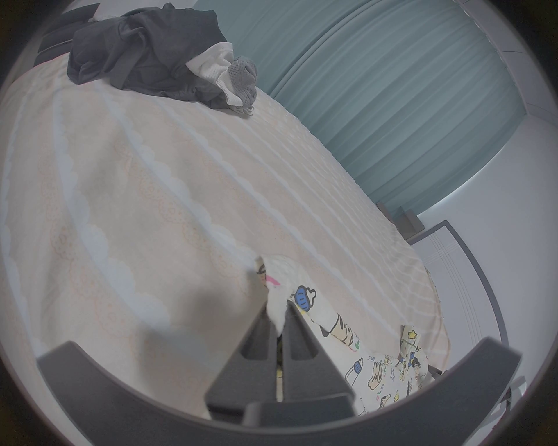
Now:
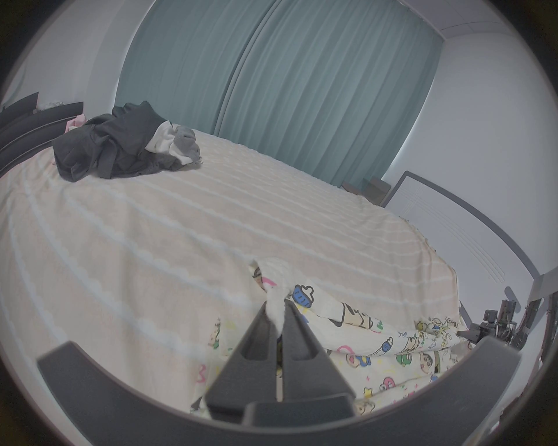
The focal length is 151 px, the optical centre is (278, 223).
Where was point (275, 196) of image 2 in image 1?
[327, 193]
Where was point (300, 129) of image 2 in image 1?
[361, 129]
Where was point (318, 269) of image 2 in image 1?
[360, 325]
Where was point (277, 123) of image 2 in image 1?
[341, 112]
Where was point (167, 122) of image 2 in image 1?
[229, 44]
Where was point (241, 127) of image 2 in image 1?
[301, 101]
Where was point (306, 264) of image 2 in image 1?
[351, 316]
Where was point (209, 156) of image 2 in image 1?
[261, 112]
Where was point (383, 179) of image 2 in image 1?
[419, 216]
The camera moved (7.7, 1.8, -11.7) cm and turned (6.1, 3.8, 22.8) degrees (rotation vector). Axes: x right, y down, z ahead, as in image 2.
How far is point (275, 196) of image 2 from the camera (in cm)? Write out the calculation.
Match in image 1: (327, 193)
Lens distortion: small
With the camera's turn undone = (327, 193) rotated by (-6.1, -3.8, -22.8) degrees = (304, 195)
Parallax in x = 304 - 275 = 29 px
Pixels from centre = 304 - 278 = 26 px
Depth = (focal length * move right - pixels from centre * move ahead) / parallax = (151 * 7.7 - 26 * (-11.7)) / 29 = (1162.7 - (-304.2)) / 29 = 1466.9 / 29 = 50.6 cm
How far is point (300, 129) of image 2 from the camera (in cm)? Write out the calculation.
Match in image 1: (361, 129)
Lens distortion: too large to triangulate
Depth by eye ~ 121.3 cm
